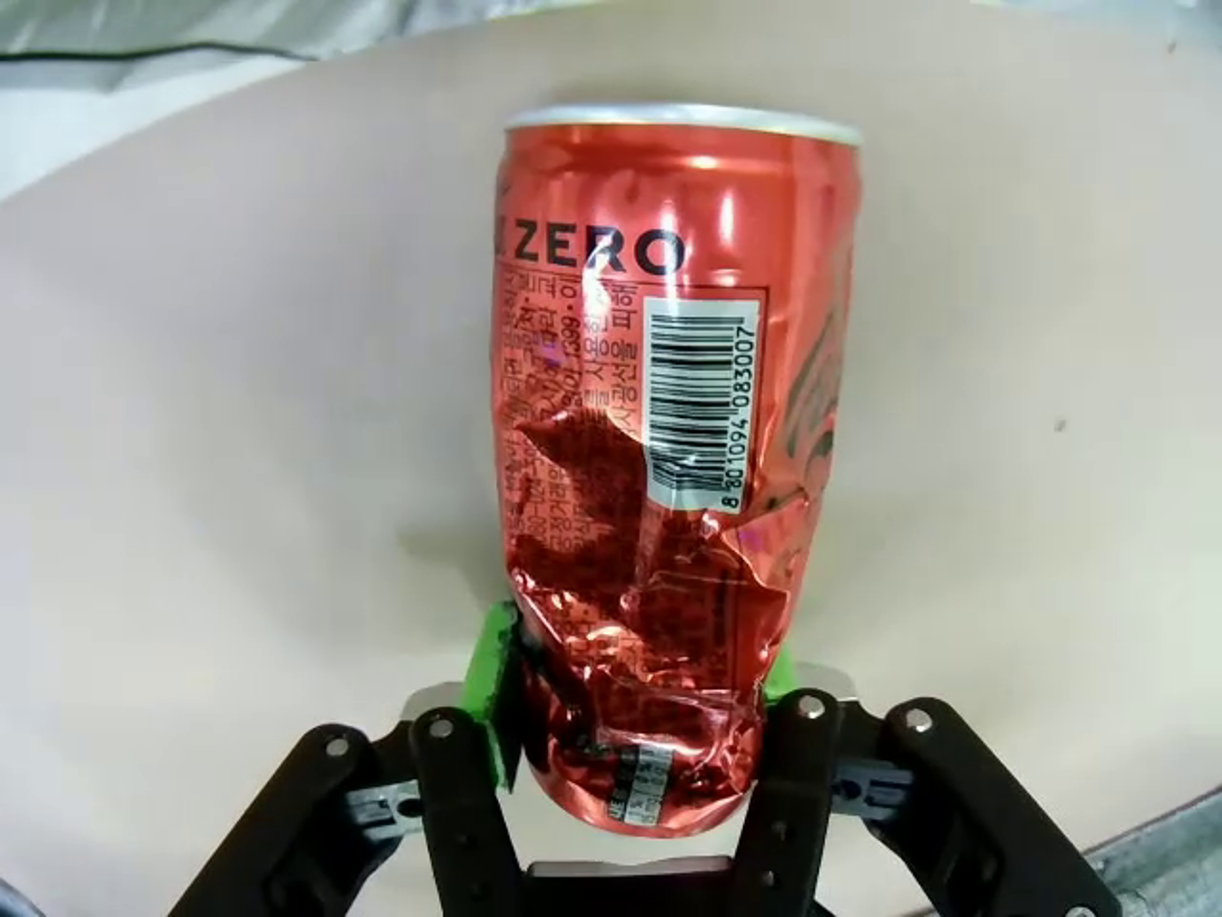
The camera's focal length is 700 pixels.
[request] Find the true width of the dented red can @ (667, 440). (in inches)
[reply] 1.9 inches.
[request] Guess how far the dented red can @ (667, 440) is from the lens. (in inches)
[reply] 3.6 inches.
